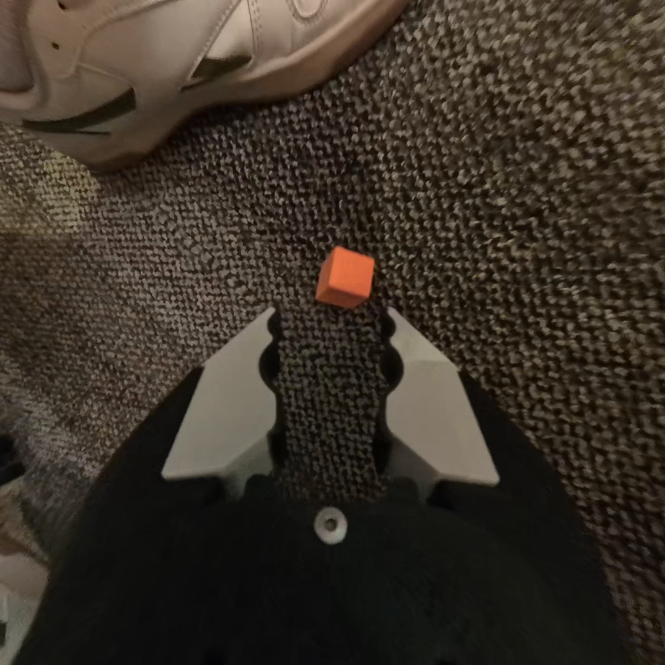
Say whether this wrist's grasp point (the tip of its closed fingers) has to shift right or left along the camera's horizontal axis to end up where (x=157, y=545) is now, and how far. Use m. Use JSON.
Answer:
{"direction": "left", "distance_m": 0.030}

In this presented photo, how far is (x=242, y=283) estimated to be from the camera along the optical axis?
0.701ft

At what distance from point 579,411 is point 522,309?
0.216ft

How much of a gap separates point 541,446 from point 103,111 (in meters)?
0.335

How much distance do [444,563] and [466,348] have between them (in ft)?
0.481

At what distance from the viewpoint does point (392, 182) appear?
179 millimetres

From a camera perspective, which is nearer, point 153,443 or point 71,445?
point 153,443

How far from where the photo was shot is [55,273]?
265mm

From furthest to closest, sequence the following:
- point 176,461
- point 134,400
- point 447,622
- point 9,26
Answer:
point 134,400
point 9,26
point 176,461
point 447,622

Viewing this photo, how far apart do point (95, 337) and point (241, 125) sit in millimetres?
225

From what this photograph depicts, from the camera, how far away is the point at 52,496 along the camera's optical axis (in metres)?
0.293

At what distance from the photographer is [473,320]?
171mm

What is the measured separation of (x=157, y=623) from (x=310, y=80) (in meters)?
0.250

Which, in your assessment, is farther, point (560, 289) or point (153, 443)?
point (560, 289)

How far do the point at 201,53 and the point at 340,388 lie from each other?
21.5 cm

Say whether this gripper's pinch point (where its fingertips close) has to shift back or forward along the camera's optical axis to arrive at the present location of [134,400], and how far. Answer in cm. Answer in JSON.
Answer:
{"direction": "forward", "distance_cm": 9.9}

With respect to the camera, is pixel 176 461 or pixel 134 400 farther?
pixel 134 400

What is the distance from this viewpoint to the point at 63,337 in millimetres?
269

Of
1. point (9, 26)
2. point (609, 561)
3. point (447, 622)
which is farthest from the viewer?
point (609, 561)

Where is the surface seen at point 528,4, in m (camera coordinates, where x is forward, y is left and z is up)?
(0.152, -0.107, 0.179)

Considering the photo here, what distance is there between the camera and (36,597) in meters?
0.233

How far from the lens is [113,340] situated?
25.3cm

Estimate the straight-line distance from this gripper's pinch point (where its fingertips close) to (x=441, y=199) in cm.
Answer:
9.7

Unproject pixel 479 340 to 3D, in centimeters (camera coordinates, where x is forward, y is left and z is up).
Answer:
(17.1, -9.0, -0.5)

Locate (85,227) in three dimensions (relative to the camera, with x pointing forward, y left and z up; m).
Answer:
(0.251, 0.223, 0.095)

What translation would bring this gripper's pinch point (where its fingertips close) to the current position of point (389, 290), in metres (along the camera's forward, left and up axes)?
(0.031, -0.037, 0.013)

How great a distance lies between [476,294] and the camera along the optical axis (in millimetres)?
170
